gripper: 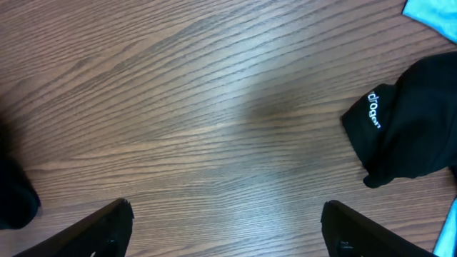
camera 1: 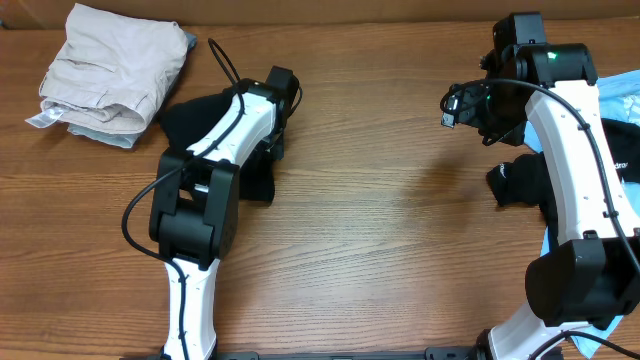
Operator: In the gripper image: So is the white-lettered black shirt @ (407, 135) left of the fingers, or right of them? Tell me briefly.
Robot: To grasp the white-lettered black shirt @ (407, 135), the jaws have to slide right.
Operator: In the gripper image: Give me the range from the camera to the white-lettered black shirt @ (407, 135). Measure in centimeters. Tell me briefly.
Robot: Seen from the camera, the white-lettered black shirt @ (407, 135) lies at a depth of 22.2cm.
